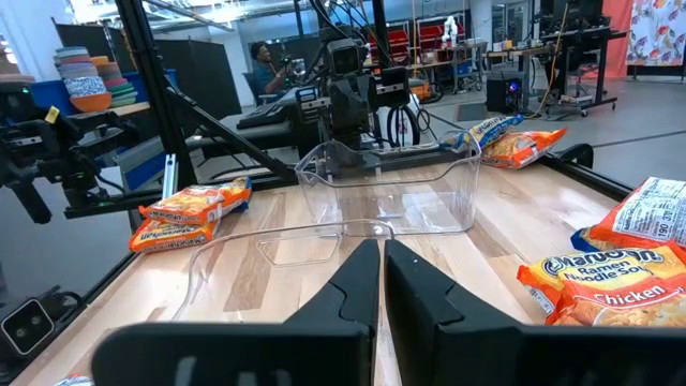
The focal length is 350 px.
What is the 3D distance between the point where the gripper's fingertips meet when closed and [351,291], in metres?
0.040

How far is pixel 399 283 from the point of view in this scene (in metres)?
0.080

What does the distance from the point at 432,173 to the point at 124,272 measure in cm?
57.3

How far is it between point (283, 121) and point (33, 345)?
1.018 metres

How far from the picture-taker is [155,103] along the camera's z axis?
70.9 cm

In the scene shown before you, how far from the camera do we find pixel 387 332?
0.320 m

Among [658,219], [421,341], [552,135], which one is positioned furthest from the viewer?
[552,135]

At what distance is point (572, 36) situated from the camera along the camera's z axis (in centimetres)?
420.3

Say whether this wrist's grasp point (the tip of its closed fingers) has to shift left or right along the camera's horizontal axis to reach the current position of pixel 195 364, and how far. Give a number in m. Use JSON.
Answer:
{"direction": "left", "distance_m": 0.026}

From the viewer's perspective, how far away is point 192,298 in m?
0.427

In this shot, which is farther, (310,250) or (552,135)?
(552,135)

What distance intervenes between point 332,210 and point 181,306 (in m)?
0.229

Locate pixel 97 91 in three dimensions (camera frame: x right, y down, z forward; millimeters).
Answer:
(-1456, -586, 1990)

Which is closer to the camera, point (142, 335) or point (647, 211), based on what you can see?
point (142, 335)

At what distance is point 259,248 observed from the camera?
0.521 metres

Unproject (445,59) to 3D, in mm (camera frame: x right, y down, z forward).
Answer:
(1415, -1949, 5062)

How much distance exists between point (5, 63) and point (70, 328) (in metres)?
3.167

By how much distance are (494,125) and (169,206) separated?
680mm

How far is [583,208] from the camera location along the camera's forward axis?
19.58 inches

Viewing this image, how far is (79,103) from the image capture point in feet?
6.412

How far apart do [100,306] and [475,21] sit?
5.613m

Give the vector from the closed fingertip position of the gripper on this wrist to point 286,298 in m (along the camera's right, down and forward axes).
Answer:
(-0.081, 0.101, 0.286)

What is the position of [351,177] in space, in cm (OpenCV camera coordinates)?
(0.5, -3.2, 72.0)

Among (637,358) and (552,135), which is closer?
(637,358)

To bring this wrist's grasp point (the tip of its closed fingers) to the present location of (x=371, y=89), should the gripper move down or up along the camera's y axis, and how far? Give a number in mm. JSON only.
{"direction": "up", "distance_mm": 186}

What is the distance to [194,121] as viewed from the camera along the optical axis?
0.764 m

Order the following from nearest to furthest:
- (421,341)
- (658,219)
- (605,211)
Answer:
(421,341), (658,219), (605,211)
